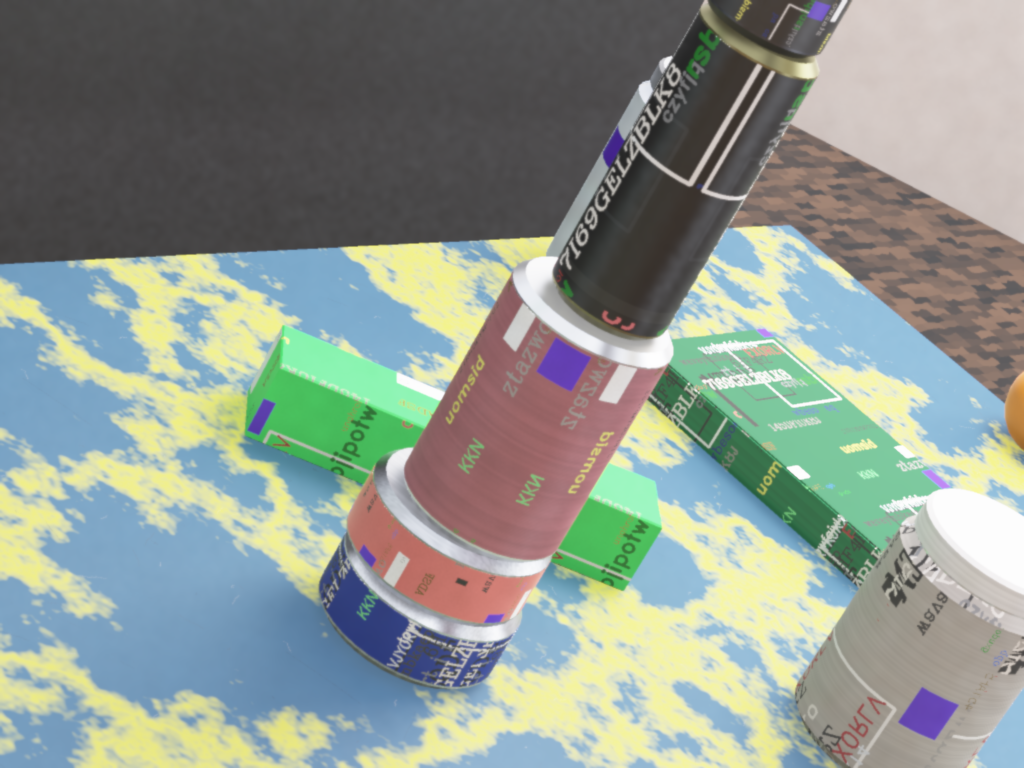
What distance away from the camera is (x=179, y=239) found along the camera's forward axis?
1721 mm

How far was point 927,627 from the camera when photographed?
1306mm

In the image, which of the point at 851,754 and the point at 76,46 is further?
the point at 76,46

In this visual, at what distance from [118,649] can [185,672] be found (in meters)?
0.029

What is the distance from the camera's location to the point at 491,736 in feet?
4.014

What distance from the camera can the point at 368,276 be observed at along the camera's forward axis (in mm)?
1546

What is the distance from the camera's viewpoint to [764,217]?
14.682 feet

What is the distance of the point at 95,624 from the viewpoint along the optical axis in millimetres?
1153

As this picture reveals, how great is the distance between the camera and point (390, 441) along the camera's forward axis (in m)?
1.341

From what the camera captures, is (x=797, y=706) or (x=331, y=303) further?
(x=331, y=303)

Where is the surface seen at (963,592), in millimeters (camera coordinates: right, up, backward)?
(202, -94, -1299)

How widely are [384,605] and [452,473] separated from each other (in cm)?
6.8

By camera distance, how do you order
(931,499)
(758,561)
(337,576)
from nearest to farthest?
1. (337,576)
2. (931,499)
3. (758,561)

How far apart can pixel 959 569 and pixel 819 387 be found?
36.2 cm

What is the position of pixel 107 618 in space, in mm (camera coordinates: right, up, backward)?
(-162, -94, -1160)

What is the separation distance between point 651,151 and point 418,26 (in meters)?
0.642

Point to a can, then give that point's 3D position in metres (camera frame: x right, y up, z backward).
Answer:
(529, 421), at (0.007, -0.015, -1.167)

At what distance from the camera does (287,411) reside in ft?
4.367
